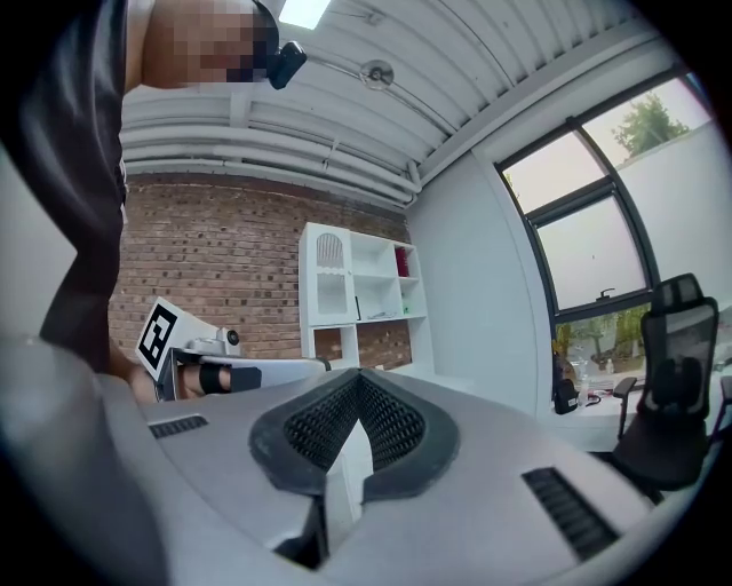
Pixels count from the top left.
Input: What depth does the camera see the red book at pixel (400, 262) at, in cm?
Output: 145.7 cm
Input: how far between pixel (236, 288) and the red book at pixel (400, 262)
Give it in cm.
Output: 128.2 cm
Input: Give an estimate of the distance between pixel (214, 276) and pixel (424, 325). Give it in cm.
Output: 166.6 cm
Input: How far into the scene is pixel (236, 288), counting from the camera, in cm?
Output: 102.5 cm
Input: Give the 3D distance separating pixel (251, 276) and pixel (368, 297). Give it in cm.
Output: 92.1 cm
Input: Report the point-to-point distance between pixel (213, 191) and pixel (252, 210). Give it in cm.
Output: 39.5 cm
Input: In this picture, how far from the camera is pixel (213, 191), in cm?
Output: 104.1 cm
